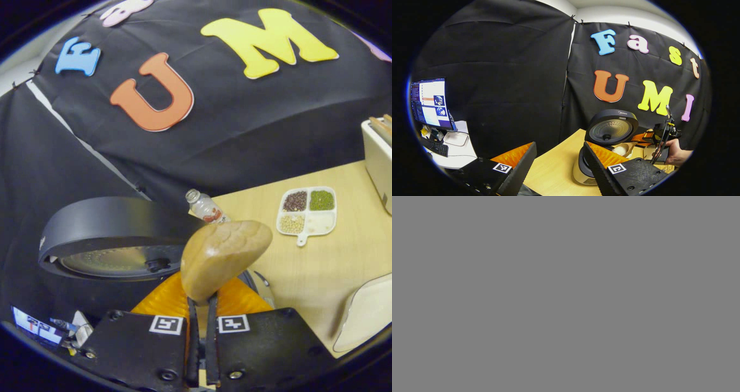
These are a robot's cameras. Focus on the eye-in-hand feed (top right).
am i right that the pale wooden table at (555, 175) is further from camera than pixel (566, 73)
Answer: no
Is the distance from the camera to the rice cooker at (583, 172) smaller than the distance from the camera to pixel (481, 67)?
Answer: yes
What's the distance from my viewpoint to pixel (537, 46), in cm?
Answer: It's 71.6cm away.
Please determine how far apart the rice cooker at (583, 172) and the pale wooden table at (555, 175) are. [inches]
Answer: 6.4in
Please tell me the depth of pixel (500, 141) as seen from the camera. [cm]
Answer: It's roughly 61.8cm from the lens.
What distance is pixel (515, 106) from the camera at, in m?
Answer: Approximately 0.702m.
